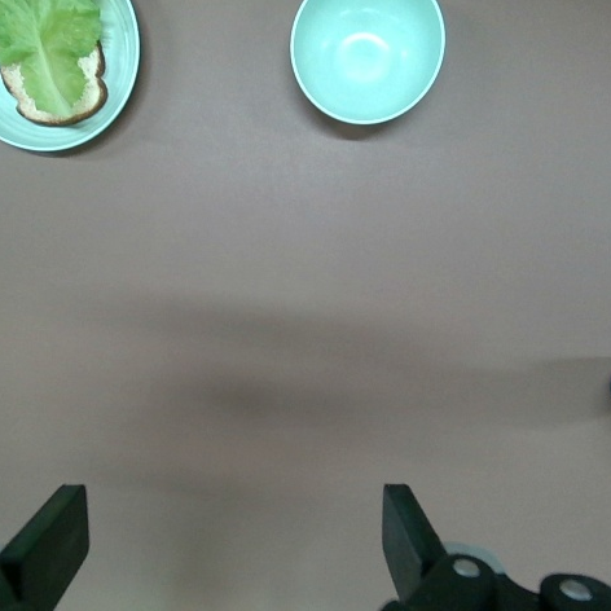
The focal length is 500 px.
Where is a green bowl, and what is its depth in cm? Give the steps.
Pixel: (365, 47)
Opposite edges: (291, 56), (442, 56)
Size in the image = 442 - 291 = 151 px
Actual size: about 13.4 cm
Distance from the camera = focal length * actual size / size in the image = 500 * 13.4 / 151 = 44.4 cm
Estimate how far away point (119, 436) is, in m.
0.58
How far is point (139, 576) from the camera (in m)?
0.61
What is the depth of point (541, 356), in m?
0.54
